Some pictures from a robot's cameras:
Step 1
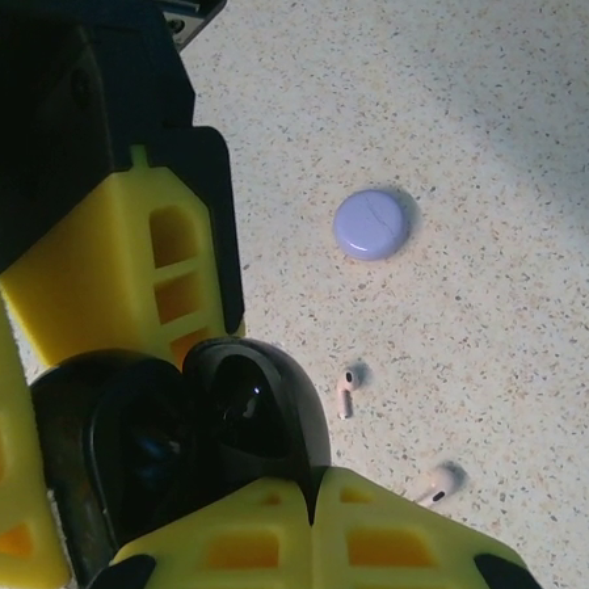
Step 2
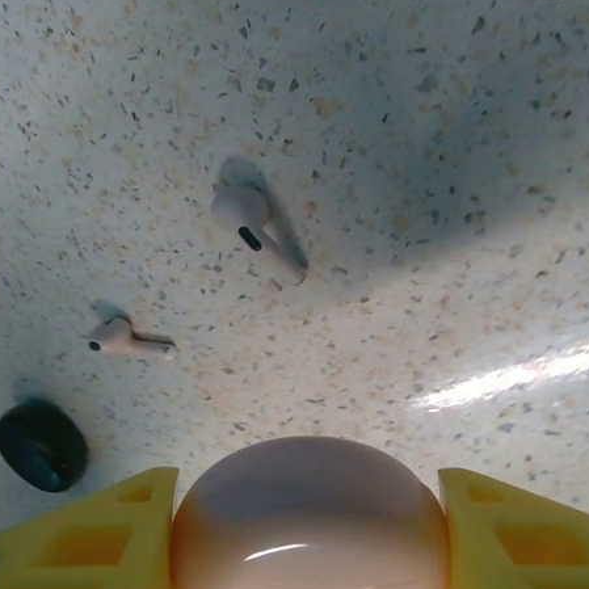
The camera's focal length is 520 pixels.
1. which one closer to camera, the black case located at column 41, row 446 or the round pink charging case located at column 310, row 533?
The round pink charging case, by the look of it.
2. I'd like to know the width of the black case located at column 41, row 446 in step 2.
4.6 centimetres wide.
